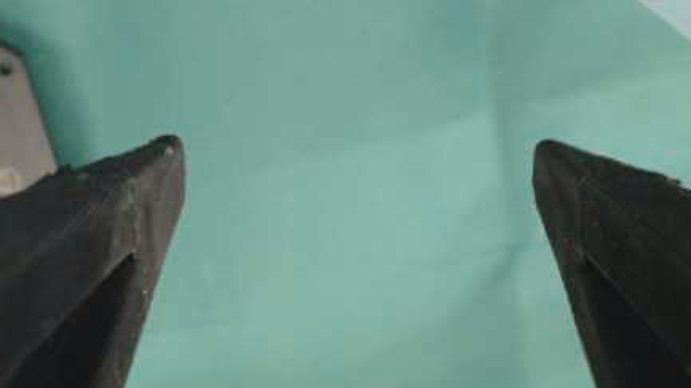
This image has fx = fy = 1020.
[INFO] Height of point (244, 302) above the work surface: 0 cm
